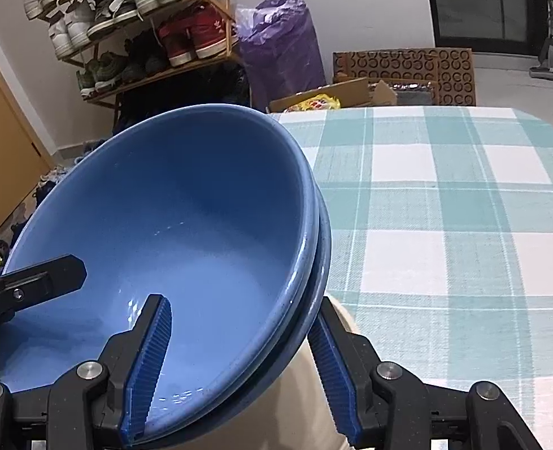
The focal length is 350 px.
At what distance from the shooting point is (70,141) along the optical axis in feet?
5.939

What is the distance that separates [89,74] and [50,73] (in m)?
0.678

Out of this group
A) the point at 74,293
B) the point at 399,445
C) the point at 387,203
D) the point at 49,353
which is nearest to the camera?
the point at 399,445

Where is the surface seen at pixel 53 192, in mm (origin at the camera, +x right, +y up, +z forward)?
(-134, 20, 178)

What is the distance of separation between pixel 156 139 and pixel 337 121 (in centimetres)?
36.4

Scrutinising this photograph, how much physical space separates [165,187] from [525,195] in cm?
35.8

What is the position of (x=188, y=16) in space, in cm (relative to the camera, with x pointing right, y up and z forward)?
(-24.8, 62.9, 88.3)

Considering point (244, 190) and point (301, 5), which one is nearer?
point (244, 190)

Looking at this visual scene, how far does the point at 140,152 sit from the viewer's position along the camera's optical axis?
0.193 meters

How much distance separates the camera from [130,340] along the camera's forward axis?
87 millimetres

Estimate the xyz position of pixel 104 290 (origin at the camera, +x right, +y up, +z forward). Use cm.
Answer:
(-10.3, -4.0, 19.0)

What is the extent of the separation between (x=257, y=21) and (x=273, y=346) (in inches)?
36.19

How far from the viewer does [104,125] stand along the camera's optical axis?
165.2cm

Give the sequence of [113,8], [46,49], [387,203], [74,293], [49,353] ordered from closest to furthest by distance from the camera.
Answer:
[49,353] → [74,293] → [387,203] → [113,8] → [46,49]

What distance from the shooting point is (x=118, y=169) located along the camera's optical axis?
0.636ft

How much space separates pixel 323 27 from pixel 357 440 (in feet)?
3.975

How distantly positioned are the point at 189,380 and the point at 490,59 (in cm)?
198.8

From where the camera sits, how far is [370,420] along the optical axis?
0.223 ft

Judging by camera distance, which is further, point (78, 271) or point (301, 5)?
point (301, 5)

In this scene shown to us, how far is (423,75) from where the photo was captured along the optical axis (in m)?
1.001

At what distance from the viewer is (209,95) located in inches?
45.09

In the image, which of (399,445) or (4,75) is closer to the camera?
(399,445)

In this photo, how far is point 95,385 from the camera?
2.63 inches
